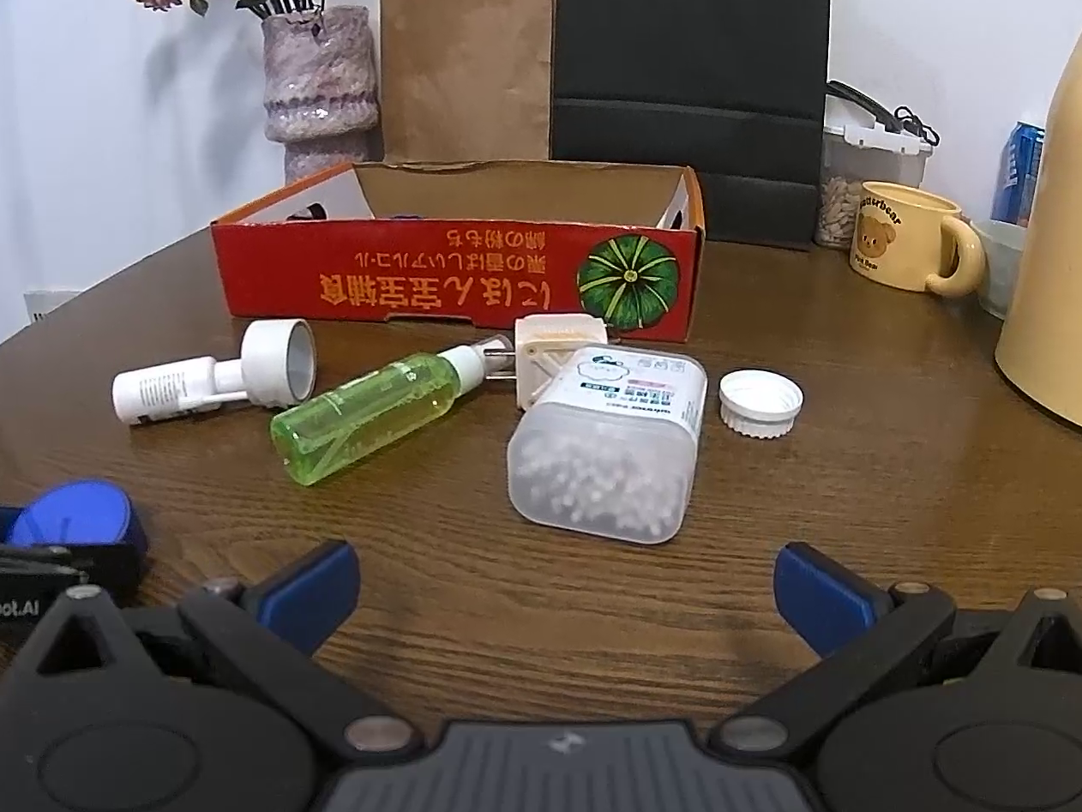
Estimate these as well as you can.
1. The bear mug vs the flower vase, which is nearer the lens?
The bear mug.
2. I need the width of the white cap. Measure in millimetres.
About 40 mm.
3. Can you tell me which is farther away, the white cap or the black bag @ <693, 69>?
The black bag.
4. Kindly provide the distance between the brown bag @ <467, 65> and the black bag @ <693, 69>. Measure in millimetres.
About 239 mm.
